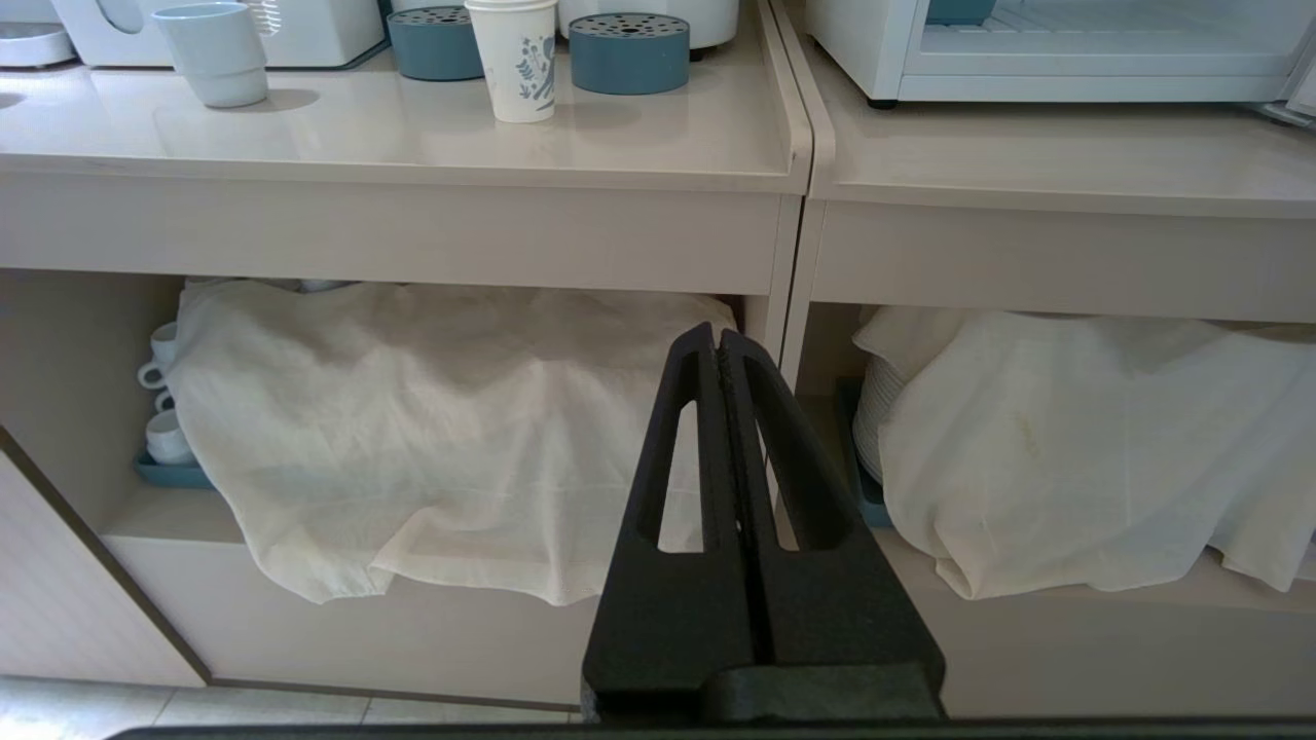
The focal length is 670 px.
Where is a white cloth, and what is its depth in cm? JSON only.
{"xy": [413, 417], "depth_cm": 78.5}
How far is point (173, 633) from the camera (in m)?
0.963
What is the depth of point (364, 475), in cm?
82.6
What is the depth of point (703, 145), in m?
0.524
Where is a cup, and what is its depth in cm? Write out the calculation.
Position in the image: (212, 39)
Endpoints: (174, 67), (259, 39)
Size in the image = sqrt((259 - 174)**2 + (67 - 39)**2) = 89 px
True size ~ 7.3 cm
Distance = focal length * true size / size in the image = 670 * 7.3 / 89 = 55.0 cm
